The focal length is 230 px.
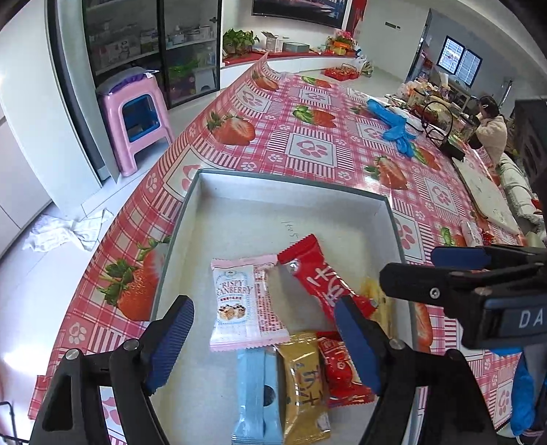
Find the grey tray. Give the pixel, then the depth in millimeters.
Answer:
(196, 195), 211 millimeters

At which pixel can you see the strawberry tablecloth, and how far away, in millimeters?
(305,136), 342 millimeters

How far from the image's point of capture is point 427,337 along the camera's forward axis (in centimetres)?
17.4

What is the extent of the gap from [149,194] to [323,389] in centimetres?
21.9

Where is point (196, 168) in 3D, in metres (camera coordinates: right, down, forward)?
(-0.090, -0.064, 0.248)

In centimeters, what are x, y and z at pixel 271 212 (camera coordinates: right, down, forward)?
(-0.2, -1.0, 23.3)

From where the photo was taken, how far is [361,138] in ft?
1.22

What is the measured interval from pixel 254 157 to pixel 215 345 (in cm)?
23.2

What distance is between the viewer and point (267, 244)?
0.21 m

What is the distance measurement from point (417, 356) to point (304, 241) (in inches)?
5.75

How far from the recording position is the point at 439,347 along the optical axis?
167mm

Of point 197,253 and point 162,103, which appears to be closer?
point 197,253

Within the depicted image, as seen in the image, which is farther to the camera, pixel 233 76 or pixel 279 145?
pixel 233 76

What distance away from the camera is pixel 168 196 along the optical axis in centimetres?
21.1

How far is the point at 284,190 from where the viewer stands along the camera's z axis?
0.758 ft

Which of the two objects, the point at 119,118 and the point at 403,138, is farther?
the point at 119,118

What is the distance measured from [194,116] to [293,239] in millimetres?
1383

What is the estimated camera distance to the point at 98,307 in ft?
0.42

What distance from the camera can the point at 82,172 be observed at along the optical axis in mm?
781
